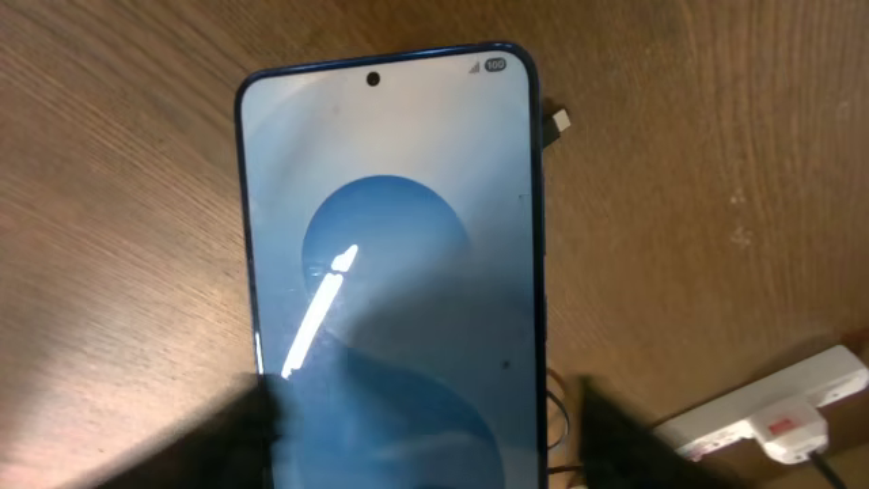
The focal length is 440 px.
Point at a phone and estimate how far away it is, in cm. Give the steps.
Position in the image: (390, 140)
Edge pixels: (248, 274), (541, 265)
Size in the image = √((541 − 248)² + (274 − 265)²) = 293 px
Actual size ≈ 5.8 cm
Depth = focal length × actual size ÷ size in the image = 440 × 5.8 ÷ 293 = 8.7 cm
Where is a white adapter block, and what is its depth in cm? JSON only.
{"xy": [828, 378], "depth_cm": 37.1}
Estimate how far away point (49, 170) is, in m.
0.154
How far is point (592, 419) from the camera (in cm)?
8.7
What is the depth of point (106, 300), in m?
0.197
